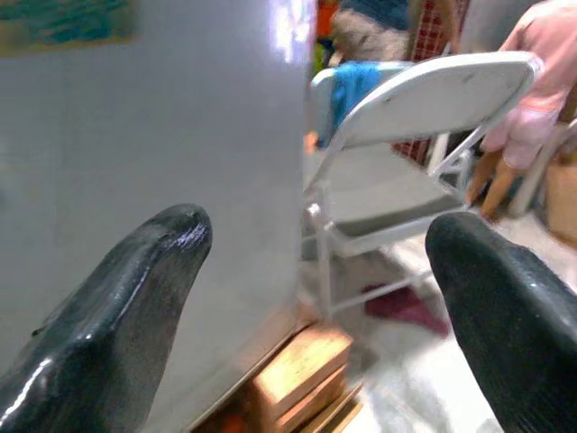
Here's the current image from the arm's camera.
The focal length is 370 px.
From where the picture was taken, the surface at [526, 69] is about 0.689 m away.
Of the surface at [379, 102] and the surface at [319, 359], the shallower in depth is the surface at [379, 102].
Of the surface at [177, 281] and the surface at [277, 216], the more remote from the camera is the surface at [277, 216].
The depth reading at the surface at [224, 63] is 0.395 m.
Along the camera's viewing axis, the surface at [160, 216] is 0.087 m out.
